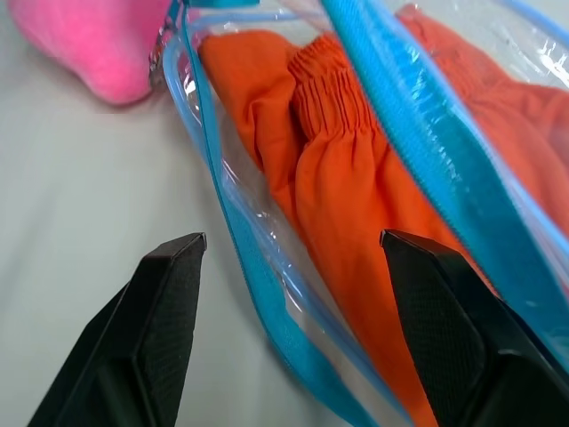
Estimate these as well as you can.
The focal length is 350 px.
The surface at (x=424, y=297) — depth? 7.5 centimetres
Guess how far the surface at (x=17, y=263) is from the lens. 14.3 centimetres
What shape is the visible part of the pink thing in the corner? It has a soft, rounded, bulging shape.
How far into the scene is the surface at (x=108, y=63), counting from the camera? 16.5 centimetres
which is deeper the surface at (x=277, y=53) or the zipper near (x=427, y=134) the surface at (x=277, y=53)
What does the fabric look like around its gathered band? It is bunched into many small, ribbed pleats.
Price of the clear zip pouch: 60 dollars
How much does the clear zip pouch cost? The clear zip pouch costs 60 dollars.
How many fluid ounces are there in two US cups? 16 fluid ounces
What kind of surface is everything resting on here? Everything is resting on a plain, pale grey-white surface.
